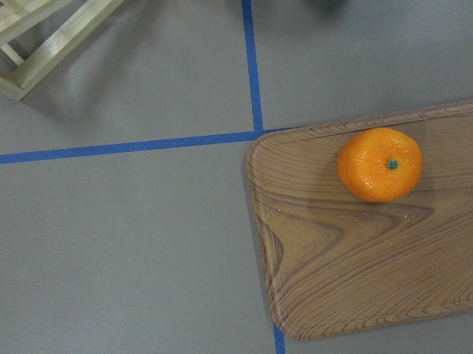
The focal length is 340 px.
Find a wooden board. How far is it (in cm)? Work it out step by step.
Location: (353, 265)
Edge pixels: (357, 120), (390, 324)
Size in the image = √((390 − 357)² + (324 − 120)²) = 207 px
Real size ≈ 21.3 cm
Distance = focal length × real size ÷ size in the image = 340 × 21.3 ÷ 207 = 35.0 cm
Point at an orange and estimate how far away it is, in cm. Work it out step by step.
Location: (380, 161)
Edge pixels: (380, 127), (380, 201)
Size in the image = 201 − 127 = 74 px
Real size ≈ 7.0 cm
Distance = focal length × real size ÷ size in the image = 340 × 7.0 ÷ 74 = 32.2 cm
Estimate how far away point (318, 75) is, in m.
0.375
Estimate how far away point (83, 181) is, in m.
0.371
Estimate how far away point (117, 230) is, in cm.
36.8
